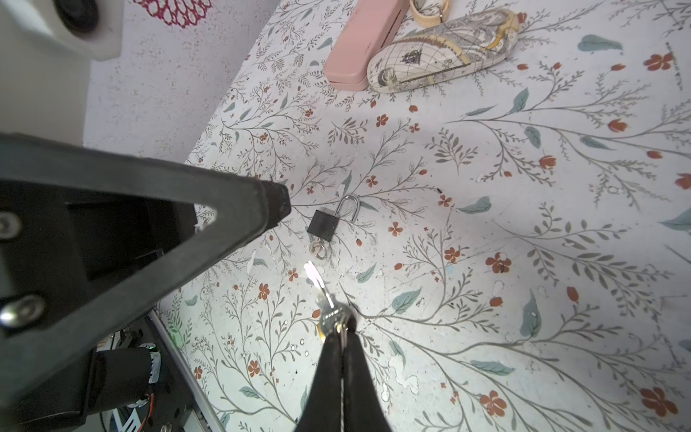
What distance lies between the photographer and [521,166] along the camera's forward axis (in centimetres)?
21.8

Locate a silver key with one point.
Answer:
(317,284)

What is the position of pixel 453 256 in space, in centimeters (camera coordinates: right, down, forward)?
(10.0, 3.9, 21.9)

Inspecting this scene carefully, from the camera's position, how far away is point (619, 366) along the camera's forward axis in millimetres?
155

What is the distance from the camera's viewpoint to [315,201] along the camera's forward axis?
0.312 metres

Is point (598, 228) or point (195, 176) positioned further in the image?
point (598, 228)

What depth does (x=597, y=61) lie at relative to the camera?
218 millimetres

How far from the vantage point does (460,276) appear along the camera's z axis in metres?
0.211

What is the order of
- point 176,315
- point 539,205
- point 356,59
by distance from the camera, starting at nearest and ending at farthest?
point 539,205
point 356,59
point 176,315

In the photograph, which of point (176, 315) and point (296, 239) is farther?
point (176, 315)

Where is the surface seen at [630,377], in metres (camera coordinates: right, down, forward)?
(0.180, 0.098, 0.151)

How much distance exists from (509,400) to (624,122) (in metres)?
0.224

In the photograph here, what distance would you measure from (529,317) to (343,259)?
0.544 ft

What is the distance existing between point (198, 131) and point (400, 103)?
19.57 inches

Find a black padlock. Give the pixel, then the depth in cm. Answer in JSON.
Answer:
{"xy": [324, 224], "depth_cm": 28.0}

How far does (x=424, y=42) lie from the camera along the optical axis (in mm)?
266

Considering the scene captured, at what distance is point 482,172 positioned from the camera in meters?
0.232

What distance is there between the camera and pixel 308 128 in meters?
0.364

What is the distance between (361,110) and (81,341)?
12.68 inches
